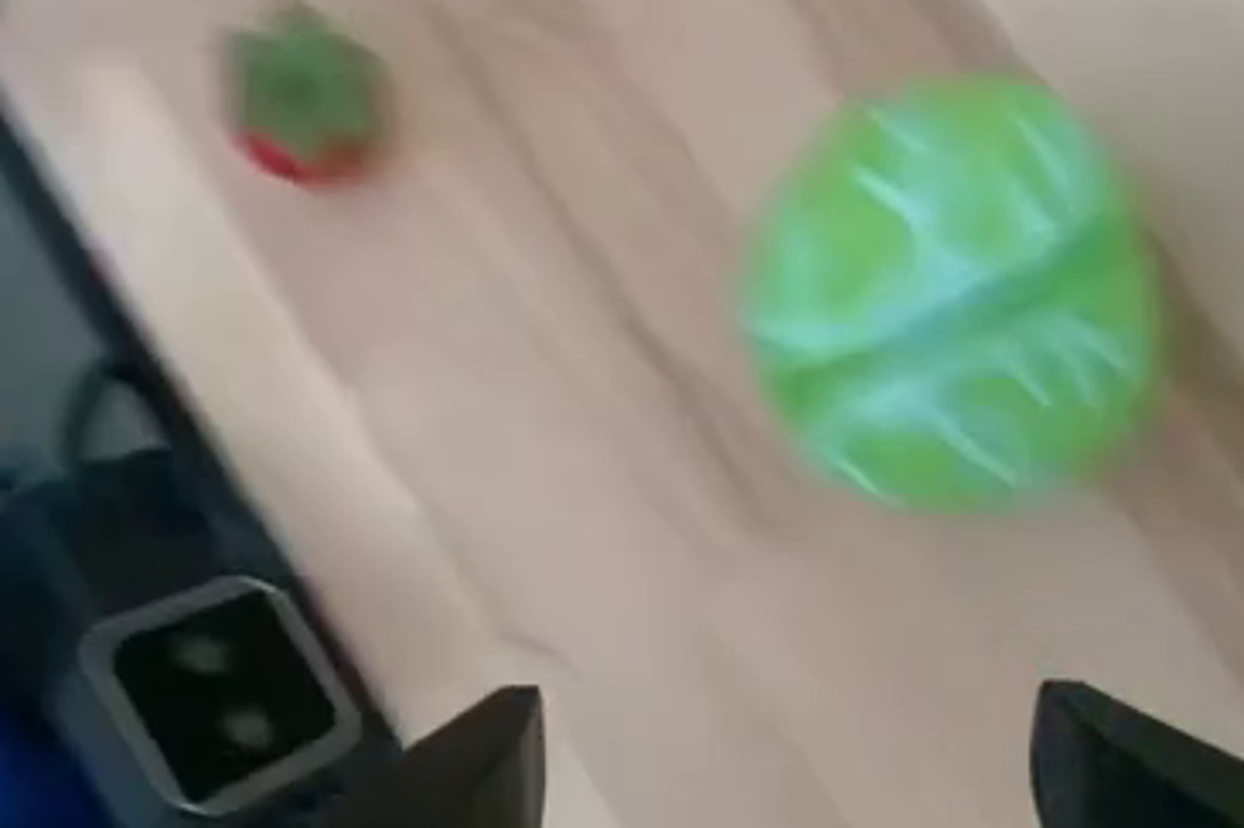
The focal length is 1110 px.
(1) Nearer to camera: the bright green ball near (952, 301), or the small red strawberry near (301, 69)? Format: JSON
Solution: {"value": "bright green ball"}
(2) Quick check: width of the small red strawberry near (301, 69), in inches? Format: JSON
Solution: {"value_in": 1.0}
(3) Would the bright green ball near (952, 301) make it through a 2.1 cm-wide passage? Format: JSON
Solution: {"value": false}
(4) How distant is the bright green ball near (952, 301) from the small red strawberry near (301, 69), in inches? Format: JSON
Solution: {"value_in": 5.4}
